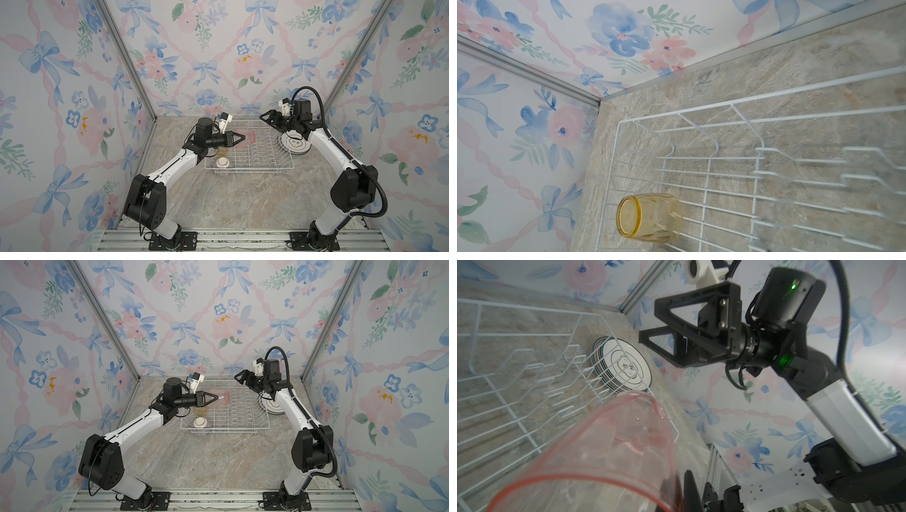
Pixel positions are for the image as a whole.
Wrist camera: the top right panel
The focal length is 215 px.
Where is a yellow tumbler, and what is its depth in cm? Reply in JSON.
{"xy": [647, 217], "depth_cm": 33.7}
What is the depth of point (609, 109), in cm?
71.8
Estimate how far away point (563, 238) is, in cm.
76.4
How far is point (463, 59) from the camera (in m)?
0.595
